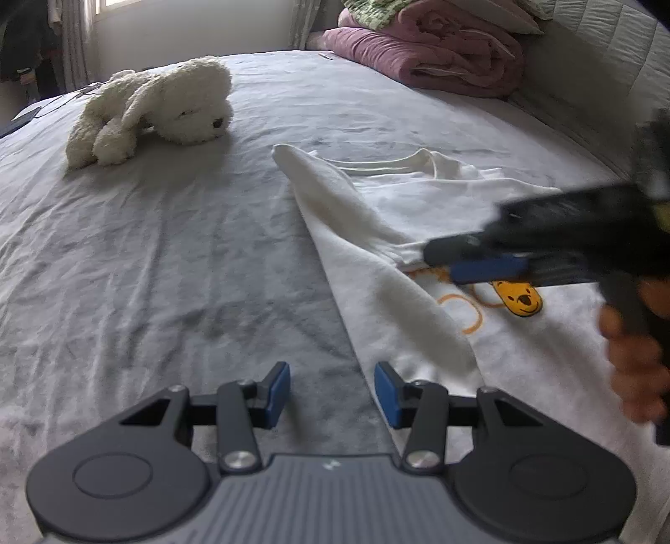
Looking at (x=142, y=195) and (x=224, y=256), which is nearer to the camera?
(x=224, y=256)

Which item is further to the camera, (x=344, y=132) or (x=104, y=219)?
(x=344, y=132)

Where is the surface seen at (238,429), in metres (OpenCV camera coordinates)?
(-0.024, 0.035, 0.073)

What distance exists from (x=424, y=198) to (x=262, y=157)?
0.189 m

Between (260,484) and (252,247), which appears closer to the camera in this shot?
(260,484)

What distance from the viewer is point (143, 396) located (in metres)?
0.148

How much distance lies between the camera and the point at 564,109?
0.650 metres

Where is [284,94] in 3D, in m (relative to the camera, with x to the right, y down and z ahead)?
(-0.093, -0.396, 0.526)

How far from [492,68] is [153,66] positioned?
2.105 meters

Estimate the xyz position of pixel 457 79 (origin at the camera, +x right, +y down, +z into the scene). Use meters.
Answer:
(0.378, -0.647, 0.724)

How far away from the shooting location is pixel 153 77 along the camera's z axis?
1.049 feet

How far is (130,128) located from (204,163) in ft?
0.454

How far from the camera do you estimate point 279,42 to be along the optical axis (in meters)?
1.659

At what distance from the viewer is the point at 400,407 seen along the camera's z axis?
3.97 inches

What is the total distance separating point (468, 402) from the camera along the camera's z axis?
9.2 cm

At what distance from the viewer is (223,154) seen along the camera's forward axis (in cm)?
33.8

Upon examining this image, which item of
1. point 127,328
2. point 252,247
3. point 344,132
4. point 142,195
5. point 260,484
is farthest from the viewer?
point 344,132

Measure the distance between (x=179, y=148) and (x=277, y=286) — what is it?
28.1 cm

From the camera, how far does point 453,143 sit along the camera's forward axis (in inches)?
17.20

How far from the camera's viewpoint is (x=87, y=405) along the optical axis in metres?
0.136

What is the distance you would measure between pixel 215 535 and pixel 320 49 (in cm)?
203.6

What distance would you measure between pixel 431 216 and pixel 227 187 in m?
0.201

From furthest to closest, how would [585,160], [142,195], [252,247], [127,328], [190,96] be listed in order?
[585,160] → [190,96] → [142,195] → [252,247] → [127,328]
